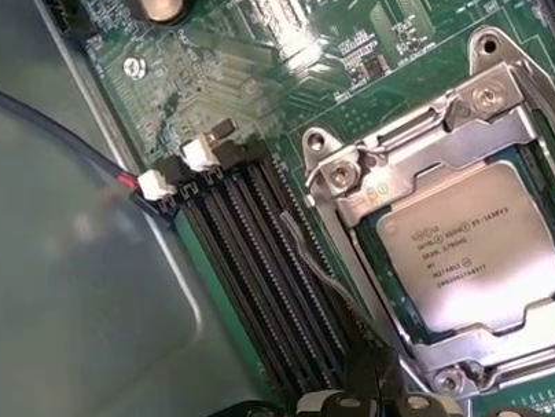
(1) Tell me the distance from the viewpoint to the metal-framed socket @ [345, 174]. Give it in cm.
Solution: About 15.8 cm.
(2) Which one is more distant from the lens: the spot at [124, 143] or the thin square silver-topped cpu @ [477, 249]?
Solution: The spot at [124, 143].
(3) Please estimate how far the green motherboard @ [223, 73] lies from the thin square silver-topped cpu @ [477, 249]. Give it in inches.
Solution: About 3.7 in.
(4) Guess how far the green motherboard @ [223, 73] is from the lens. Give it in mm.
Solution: About 175 mm.
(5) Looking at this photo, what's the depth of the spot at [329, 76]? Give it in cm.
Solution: About 16.0 cm.
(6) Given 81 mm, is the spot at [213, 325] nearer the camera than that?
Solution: No.
